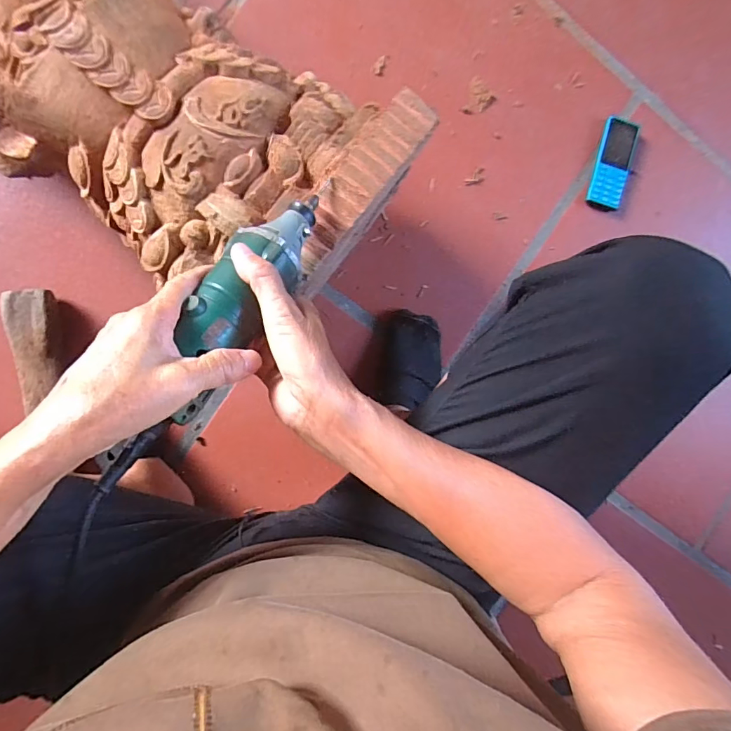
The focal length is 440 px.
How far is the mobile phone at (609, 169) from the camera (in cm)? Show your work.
Edges: (625, 119), (601, 210)
Physical span parallel to the image plane ~ 14.0 cm
Span in the image = sqrt((625 - 601)**2 + (210 - 119)**2) = 94 px
Depth = focal length * physical span / span in the image = 440 * 14.0 / 94 = 65.5 cm
